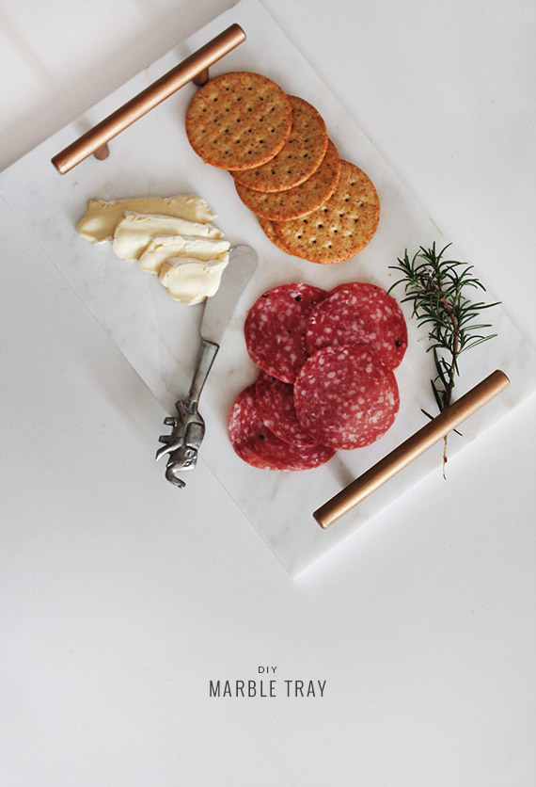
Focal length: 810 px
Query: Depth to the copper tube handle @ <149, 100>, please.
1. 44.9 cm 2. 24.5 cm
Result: 1.
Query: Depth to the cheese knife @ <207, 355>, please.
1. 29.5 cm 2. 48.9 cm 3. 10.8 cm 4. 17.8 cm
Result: 2.
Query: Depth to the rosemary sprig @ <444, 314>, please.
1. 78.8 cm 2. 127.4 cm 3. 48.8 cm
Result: 3.
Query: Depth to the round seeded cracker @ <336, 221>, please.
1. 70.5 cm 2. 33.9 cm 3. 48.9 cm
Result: 3.
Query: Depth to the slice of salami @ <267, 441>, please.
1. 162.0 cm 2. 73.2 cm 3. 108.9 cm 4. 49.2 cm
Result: 4.
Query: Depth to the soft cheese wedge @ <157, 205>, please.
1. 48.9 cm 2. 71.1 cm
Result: 1.
